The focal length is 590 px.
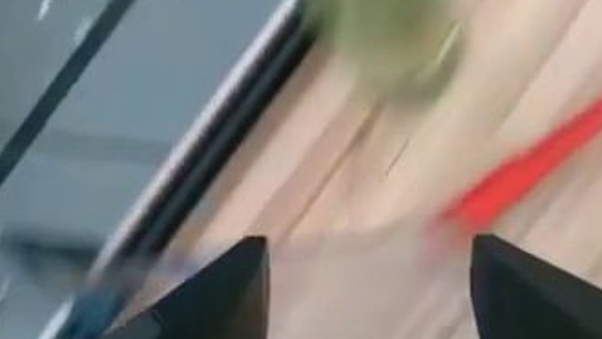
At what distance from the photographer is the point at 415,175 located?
351mm

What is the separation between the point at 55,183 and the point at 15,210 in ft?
0.452

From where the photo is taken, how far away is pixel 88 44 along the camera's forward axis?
1.595 m

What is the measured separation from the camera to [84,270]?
1.278 ft

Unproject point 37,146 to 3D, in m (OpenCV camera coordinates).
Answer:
(-0.696, -0.061, 1.580)

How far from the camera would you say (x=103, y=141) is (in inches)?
59.21

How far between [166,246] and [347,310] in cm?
13.1

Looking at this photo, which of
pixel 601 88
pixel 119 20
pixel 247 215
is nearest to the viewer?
pixel 601 88

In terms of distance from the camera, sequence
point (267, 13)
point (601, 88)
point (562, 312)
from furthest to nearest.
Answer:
point (267, 13) → point (601, 88) → point (562, 312)

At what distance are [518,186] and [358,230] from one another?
0.096 m

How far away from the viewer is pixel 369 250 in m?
0.350

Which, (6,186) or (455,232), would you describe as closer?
(455,232)

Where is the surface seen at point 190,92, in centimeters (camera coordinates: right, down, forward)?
(-26.7, -18.9, 144.5)

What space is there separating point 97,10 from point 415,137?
4.799 feet

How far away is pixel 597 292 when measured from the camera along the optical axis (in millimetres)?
81

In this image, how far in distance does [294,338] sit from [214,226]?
0.295 ft

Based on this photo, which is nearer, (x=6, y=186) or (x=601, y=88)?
(x=601, y=88)

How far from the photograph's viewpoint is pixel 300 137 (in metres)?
0.383

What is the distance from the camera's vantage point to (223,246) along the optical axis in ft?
1.258

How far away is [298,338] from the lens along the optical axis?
1.157 feet

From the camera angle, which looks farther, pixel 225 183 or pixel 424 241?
pixel 225 183

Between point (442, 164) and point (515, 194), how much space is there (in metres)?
0.046

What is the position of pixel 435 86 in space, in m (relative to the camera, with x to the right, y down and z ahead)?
(0.078, -0.048, 0.340)
